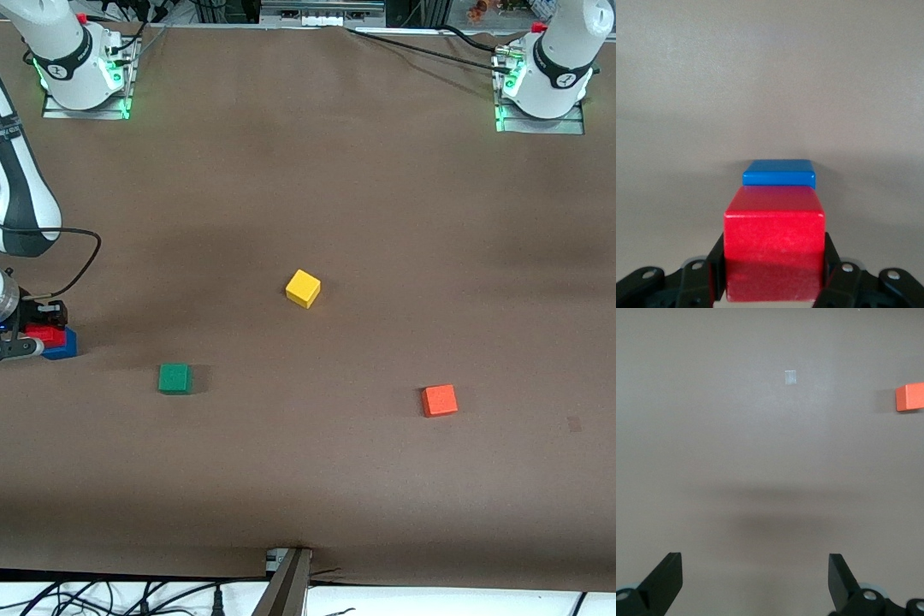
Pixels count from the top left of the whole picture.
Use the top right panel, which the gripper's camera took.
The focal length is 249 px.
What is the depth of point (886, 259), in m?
0.229
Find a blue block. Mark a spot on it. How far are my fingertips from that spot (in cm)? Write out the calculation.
Where the fingertips would meet: pixel (778, 245), depth: about 16.4 cm
Blue block: pixel (778, 173), depth: about 16.8 cm
Ahead = object depth - fingertip depth = 16.8 - 16.4 = 0.4 cm
Right of the fingertips: about 0.0 cm
Down from the fingertips: about -4.7 cm
Total distance = sqrt(ahead^2 + right^2 + down^2) = sqrt(0.4^2 + 0.0^2 + (-4.7)^2) = 4.7 cm
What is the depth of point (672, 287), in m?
0.105
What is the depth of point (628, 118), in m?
0.204
